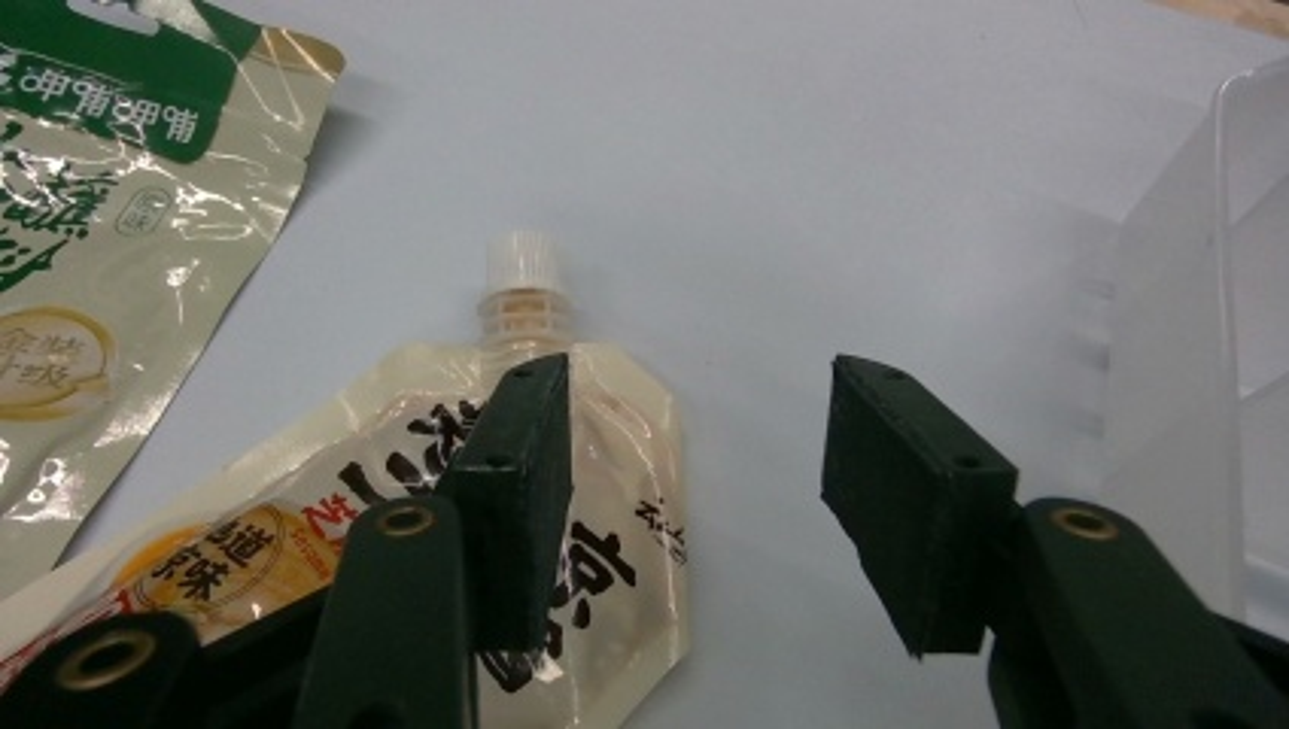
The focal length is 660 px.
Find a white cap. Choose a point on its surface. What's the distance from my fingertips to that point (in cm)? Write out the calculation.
Where the fingertips would meet: pixel (695, 402), depth ≈ 11.2 cm
White cap: pixel (521, 253), depth ≈ 18.5 cm
Ahead = object depth - fingertip depth = 18.5 - 11.2 = 7.3 cm
Right of the fingertips ≈ -4.3 cm
Down from the fingertips ≈ -3.7 cm
Distance = √(ahead² + right² + down²) = √(7.3² + (-4.3)² + (-3.7)²) = 9.2 cm
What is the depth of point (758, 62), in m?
0.244
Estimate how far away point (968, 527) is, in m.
0.068
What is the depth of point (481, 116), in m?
0.217
